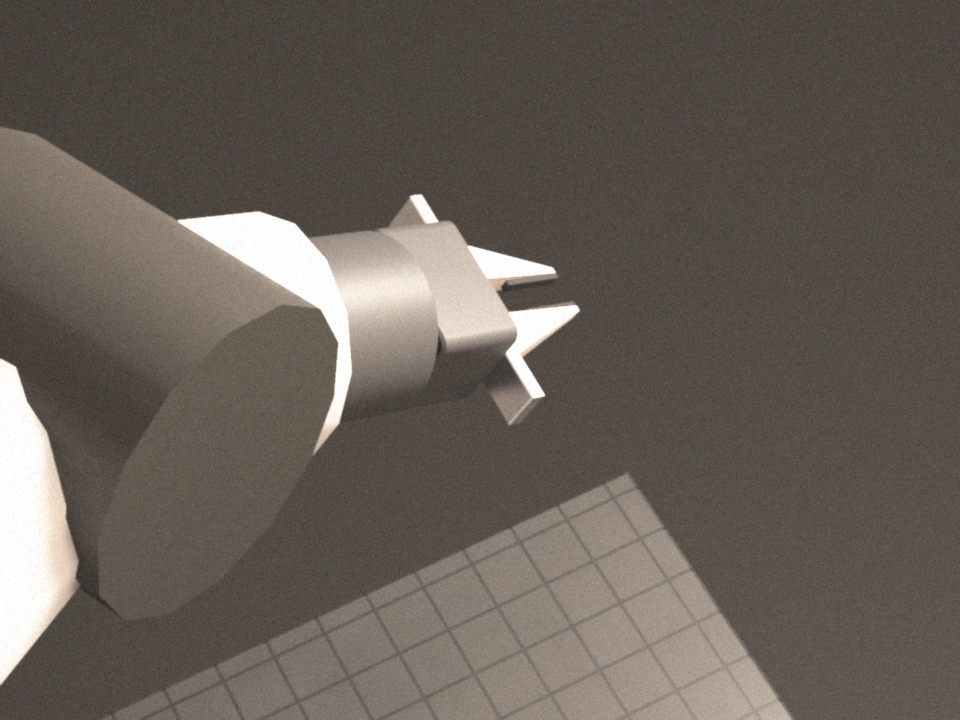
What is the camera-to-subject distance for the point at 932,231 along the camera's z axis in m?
2.044

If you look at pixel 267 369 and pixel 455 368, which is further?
pixel 455 368

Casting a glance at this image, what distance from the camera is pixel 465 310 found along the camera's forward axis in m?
0.703

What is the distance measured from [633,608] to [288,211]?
3.668ft

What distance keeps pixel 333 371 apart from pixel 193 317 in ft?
0.236

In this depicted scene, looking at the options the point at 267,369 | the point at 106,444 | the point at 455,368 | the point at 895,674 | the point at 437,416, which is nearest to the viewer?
the point at 106,444

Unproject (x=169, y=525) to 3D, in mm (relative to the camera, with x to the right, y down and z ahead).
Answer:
(-86, 46, 601)

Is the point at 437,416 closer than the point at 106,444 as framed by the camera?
No

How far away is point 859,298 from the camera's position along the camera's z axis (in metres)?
2.000

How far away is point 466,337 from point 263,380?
108 millimetres

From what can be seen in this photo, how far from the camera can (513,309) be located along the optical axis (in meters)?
2.002

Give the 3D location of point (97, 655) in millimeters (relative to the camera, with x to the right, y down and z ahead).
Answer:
(-318, 245, 1805)

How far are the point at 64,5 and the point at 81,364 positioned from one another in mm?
1737

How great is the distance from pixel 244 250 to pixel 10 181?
0.072 m

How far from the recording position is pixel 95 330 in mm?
576

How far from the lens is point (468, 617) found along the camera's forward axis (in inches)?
40.04

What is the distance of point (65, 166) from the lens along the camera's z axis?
0.627m

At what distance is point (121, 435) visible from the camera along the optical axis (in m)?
0.565

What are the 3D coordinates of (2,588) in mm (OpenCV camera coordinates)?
(-123, 59, 558)

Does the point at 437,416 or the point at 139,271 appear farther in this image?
the point at 437,416

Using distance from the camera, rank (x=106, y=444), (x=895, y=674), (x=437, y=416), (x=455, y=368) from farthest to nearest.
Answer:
(x=437, y=416) > (x=895, y=674) > (x=455, y=368) > (x=106, y=444)

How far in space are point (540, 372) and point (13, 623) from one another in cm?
140.8

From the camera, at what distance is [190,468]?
1.951ft
